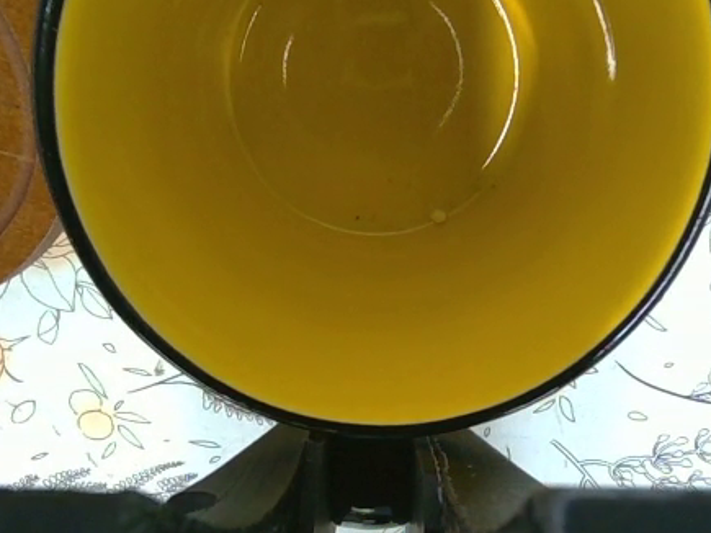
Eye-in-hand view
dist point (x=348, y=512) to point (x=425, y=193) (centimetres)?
about 7 centimetres
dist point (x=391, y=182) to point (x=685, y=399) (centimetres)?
about 13 centimetres
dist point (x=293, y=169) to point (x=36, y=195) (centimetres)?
about 7 centimetres
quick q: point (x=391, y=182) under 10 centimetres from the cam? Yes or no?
no
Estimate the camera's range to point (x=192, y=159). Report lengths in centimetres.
about 11 centimetres
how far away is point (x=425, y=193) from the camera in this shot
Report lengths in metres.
about 0.14 metres
